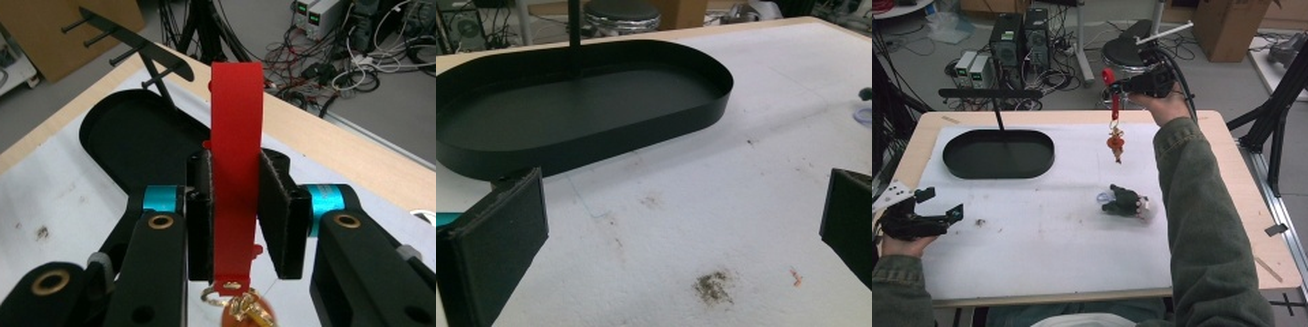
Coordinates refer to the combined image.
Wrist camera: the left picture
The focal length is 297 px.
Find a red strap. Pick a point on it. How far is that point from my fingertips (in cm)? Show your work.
Where the fingertips would meet: at (227, 180), depth ≈ 11.2 cm
Red strap: at (233, 157), depth ≈ 9.9 cm
Ahead = object depth - fingertip depth = 9.9 - 11.2 = -1.3 cm
Right of the fingertips ≈ 0.1 cm
Down from the fingertips ≈ -0.8 cm
Total distance = sqrt(ahead^2 + right^2 + down^2) = sqrt((-1.3)^2 + 0.1^2 + (-0.8)^2) = 1.5 cm
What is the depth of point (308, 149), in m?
0.44
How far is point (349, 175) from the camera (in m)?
0.40
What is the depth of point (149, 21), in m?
2.06
